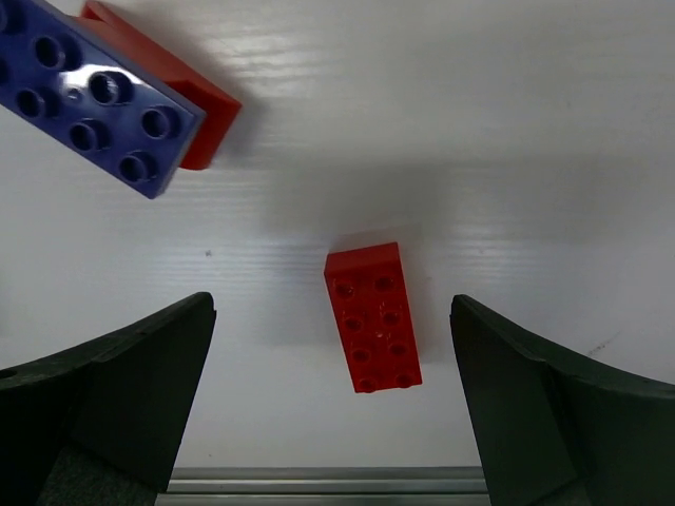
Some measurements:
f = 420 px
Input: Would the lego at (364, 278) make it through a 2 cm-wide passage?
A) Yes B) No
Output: B
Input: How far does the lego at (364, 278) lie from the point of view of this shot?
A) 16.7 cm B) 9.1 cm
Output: A
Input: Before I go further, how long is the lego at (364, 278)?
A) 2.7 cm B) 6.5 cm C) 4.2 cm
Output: B
